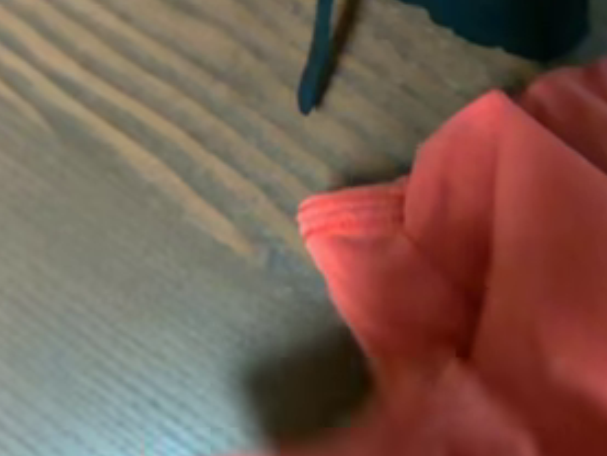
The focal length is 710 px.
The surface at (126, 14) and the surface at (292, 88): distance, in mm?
57 mm

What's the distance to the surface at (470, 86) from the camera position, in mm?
217 mm

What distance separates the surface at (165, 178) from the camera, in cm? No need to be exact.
22 cm

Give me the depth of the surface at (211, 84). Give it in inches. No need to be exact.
9 in

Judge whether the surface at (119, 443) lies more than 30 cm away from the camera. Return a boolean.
False

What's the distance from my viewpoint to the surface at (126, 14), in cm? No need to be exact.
23 cm

